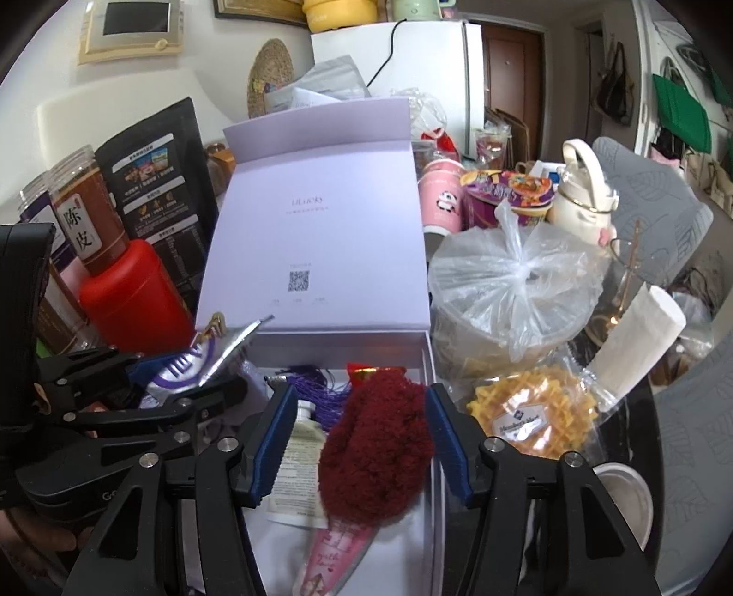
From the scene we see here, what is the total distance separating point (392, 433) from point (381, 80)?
2.883 ft

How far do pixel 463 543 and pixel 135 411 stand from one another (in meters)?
0.224

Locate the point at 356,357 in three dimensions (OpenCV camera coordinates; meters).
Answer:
(-0.009, 0.053, 0.249)

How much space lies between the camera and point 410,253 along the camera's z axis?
24.4 cm

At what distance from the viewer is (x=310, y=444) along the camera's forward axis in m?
0.179

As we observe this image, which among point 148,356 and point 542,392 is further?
point 542,392

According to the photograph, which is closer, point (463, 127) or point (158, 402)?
point (158, 402)

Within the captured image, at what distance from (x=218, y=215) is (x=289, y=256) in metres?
0.121

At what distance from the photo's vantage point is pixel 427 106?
0.485 m

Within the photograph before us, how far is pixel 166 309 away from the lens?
230 millimetres

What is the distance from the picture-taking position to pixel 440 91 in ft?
2.126

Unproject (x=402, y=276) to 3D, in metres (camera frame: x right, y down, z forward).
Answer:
(0.030, -0.019, 0.238)

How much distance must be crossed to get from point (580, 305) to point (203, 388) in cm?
25.8

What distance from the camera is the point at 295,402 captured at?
11.0 centimetres

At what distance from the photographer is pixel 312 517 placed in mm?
152

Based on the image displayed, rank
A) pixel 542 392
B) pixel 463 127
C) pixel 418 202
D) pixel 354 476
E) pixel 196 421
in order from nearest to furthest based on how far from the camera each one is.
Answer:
pixel 196 421
pixel 354 476
pixel 542 392
pixel 418 202
pixel 463 127

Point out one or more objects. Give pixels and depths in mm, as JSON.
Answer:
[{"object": "cream tube", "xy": [297, 464], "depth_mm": 177}, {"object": "dark red fluffy scrunchie", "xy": [381, 440], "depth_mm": 140}, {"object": "pink packet", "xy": [334, 556], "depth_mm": 134}, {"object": "wrapped waffle", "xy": [533, 413], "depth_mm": 165}, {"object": "tied plastic bag", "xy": [514, 293], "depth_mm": 191}, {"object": "purple tassel", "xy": [321, 385], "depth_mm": 244}]

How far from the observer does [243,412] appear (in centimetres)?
20.1
